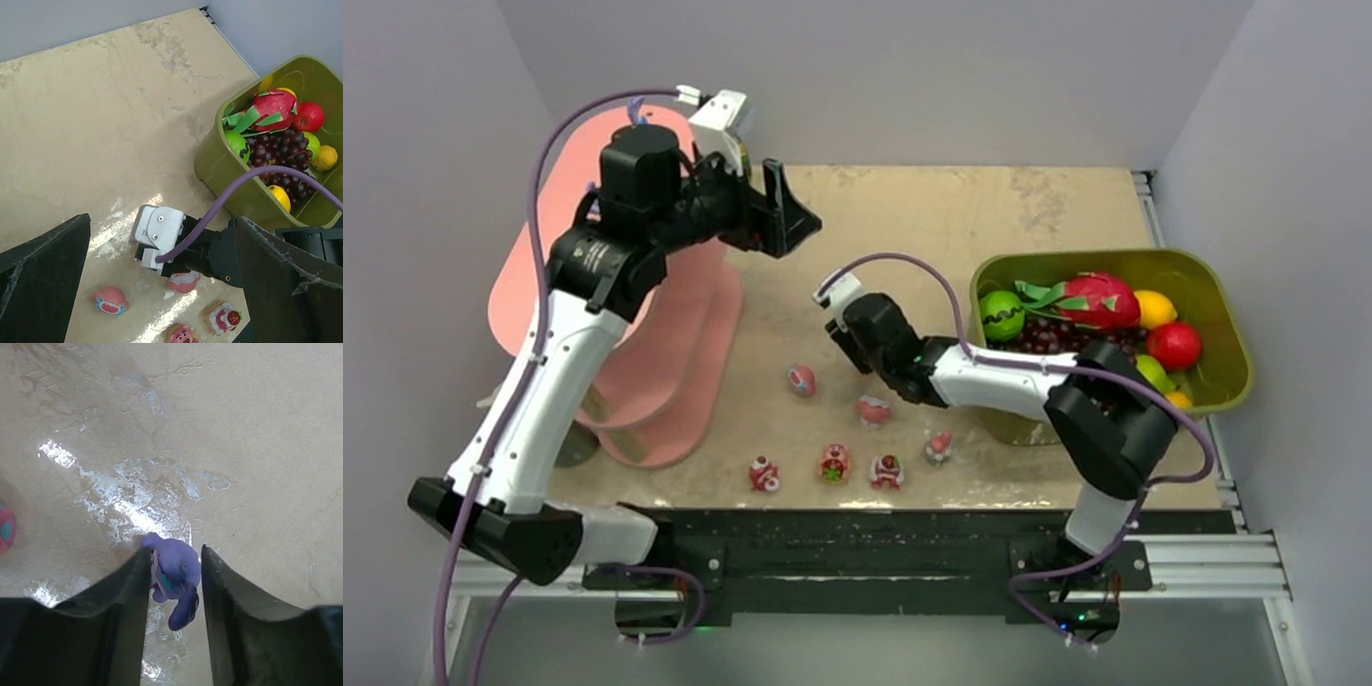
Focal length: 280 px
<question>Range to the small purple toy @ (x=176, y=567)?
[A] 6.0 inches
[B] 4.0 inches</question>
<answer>[A] 6.0 inches</answer>
